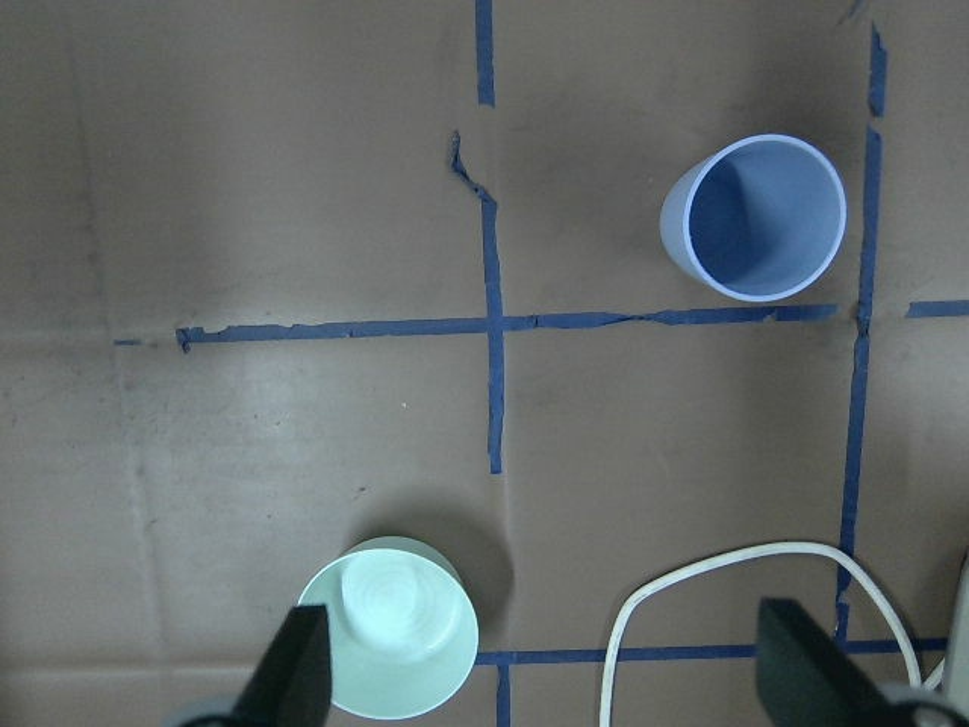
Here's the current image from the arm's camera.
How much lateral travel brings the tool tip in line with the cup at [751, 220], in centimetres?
right: 14.8
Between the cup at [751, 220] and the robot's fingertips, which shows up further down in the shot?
the robot's fingertips
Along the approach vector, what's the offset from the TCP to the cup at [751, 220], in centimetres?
27.9
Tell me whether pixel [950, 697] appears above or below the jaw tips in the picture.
below
